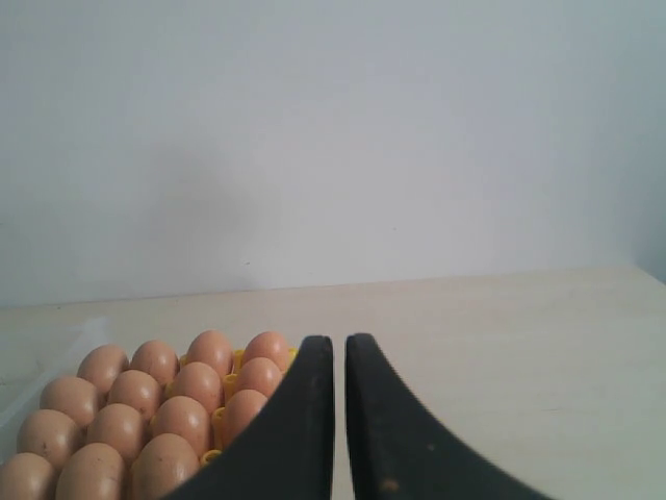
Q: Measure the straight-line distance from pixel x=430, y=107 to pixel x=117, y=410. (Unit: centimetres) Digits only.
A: 47.4
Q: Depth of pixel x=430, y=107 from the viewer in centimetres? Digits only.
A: 63.6
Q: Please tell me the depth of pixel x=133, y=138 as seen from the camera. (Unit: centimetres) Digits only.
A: 64.7
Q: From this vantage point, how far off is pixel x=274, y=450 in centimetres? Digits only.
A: 7.2
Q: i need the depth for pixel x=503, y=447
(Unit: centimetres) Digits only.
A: 41.9
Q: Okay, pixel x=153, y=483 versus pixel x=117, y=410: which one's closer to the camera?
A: pixel x=153, y=483
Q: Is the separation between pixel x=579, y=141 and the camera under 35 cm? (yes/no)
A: No.
